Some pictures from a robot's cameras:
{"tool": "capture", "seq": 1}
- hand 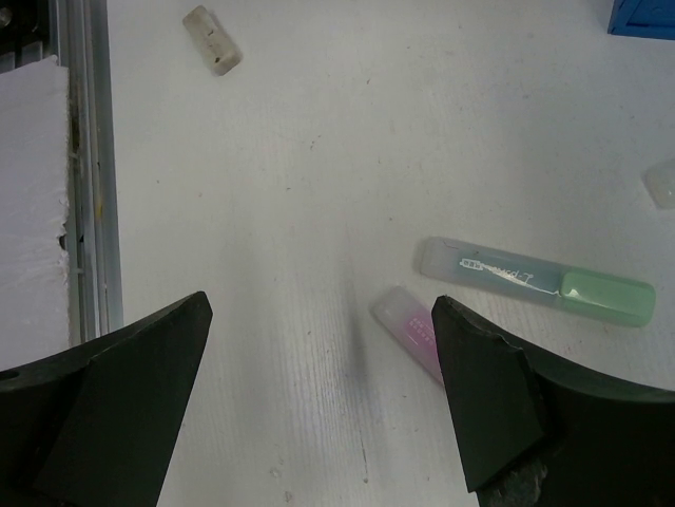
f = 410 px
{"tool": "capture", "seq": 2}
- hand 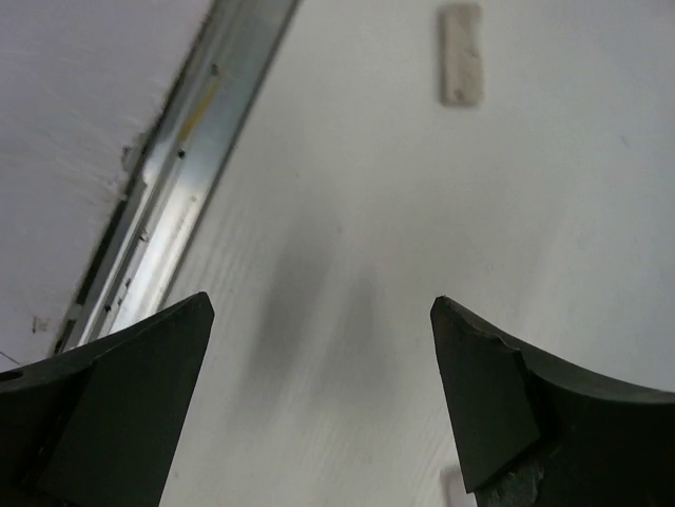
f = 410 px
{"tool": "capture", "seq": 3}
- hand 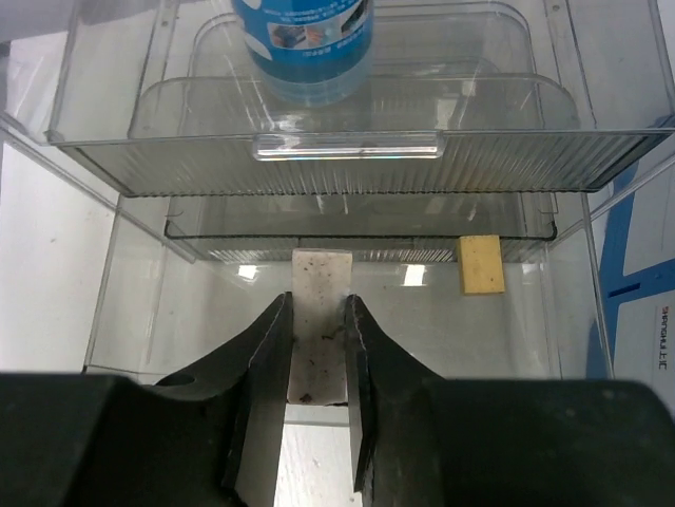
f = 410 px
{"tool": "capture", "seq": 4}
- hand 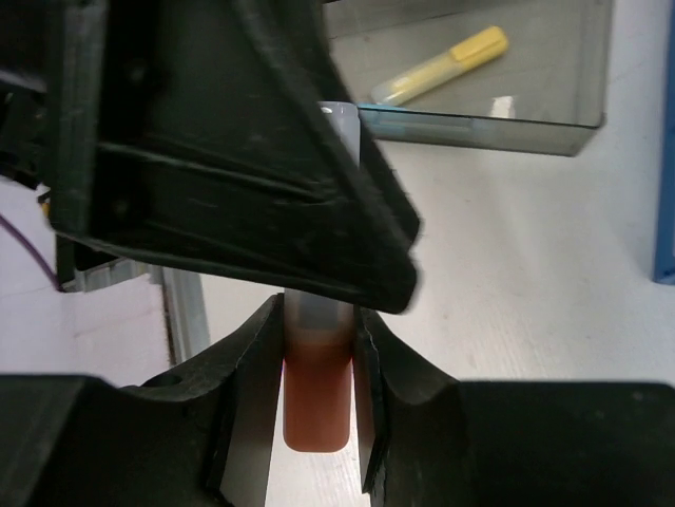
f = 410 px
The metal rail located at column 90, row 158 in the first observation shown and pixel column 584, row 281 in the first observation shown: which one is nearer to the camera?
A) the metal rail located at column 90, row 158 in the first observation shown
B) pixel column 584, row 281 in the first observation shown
B
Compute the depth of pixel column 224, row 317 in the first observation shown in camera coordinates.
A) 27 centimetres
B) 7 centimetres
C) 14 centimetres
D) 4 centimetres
A
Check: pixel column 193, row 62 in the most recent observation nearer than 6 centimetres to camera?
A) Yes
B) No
B
